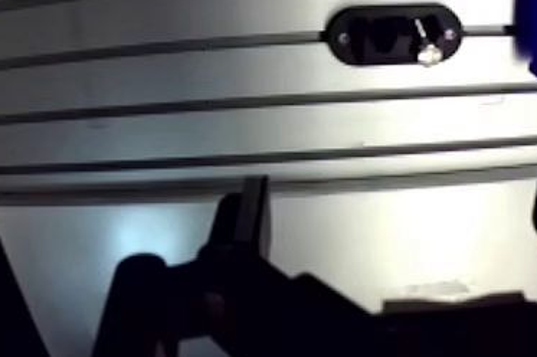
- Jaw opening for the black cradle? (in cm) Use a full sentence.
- Edge to edge, the black cradle spans 4.5 cm.
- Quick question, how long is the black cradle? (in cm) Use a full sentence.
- Taking its longest dimension, the black cradle measures about 11.0 cm.
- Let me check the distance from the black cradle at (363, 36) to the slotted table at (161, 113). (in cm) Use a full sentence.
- Taking depth into account, the black cradle and the slotted table are 17.3 cm apart.
